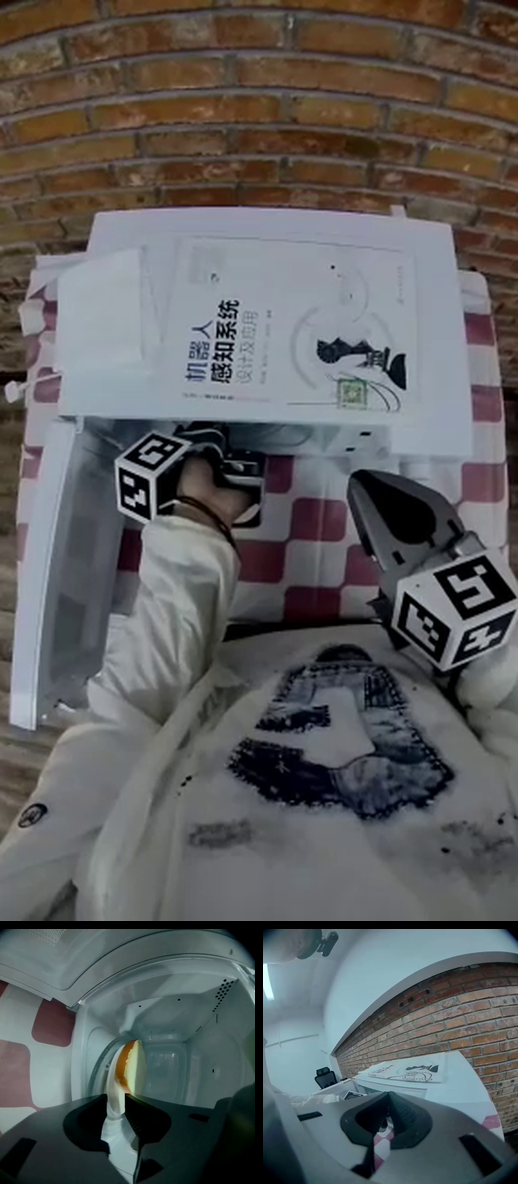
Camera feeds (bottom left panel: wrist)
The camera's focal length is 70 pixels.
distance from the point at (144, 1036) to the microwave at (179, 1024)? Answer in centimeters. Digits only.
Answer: 11.7
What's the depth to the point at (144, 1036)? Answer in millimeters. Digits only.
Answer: 257
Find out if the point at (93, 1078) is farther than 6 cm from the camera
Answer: yes
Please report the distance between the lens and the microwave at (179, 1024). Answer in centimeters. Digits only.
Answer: 16.9
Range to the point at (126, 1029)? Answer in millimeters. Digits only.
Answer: 172
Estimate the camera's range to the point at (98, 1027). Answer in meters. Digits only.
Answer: 0.106
